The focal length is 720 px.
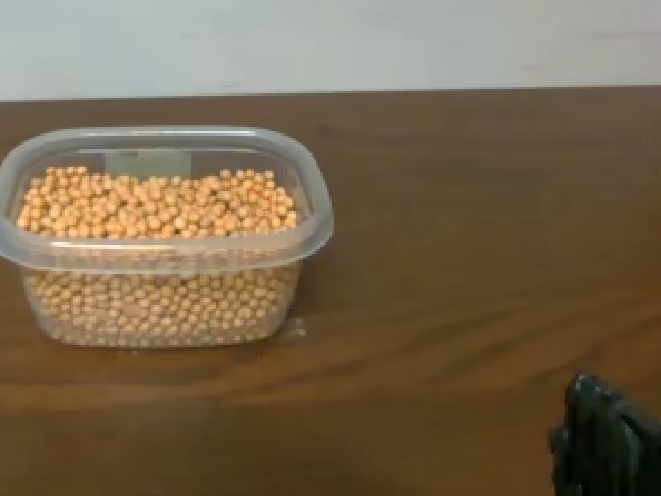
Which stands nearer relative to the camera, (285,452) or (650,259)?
(285,452)

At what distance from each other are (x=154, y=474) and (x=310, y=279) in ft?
0.50

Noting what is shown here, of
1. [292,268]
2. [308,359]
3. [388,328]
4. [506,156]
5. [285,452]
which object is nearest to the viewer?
[285,452]

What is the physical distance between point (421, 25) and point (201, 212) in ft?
1.15

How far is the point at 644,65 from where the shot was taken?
703 mm

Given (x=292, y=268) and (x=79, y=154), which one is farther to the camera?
(x=79, y=154)

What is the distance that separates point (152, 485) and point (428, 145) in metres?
0.35

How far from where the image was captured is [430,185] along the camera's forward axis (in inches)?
19.95

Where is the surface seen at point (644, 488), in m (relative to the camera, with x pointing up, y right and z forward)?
(-0.025, 0.031, 0.083)

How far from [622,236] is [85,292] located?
1.065ft

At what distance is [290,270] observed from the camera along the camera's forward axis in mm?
327

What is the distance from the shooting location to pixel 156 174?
383 millimetres

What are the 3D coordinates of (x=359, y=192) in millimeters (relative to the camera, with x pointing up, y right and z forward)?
(37, 17, 490)

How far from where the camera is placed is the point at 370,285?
1.333ft

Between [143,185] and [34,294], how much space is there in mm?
86

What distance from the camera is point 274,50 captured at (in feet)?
1.97

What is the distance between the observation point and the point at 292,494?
0.29 metres

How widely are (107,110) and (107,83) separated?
2.7cm

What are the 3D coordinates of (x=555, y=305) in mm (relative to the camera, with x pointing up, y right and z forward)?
(-29, 114, 408)

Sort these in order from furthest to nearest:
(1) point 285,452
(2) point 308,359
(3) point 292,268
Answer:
(2) point 308,359 → (3) point 292,268 → (1) point 285,452

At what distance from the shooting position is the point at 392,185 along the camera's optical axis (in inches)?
19.79

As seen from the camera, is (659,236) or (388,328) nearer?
(388,328)

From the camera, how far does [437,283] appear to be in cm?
41.5
